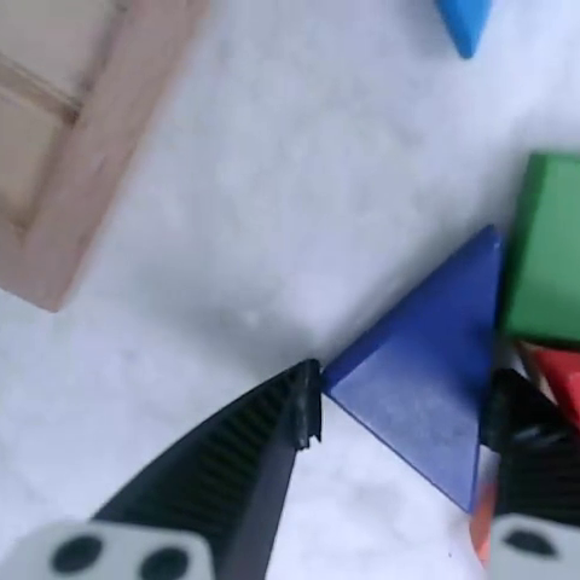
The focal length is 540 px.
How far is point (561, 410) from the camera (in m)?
0.10
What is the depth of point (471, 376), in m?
0.11
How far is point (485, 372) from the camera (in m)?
0.11
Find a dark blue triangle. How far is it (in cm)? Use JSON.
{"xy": [415, 369], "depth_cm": 10.6}
